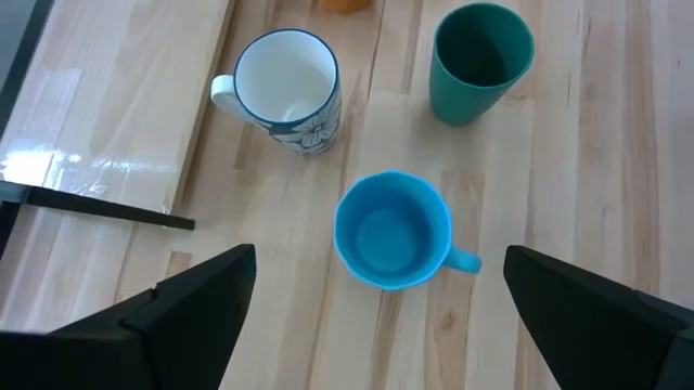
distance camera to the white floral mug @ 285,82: 0.298 metres
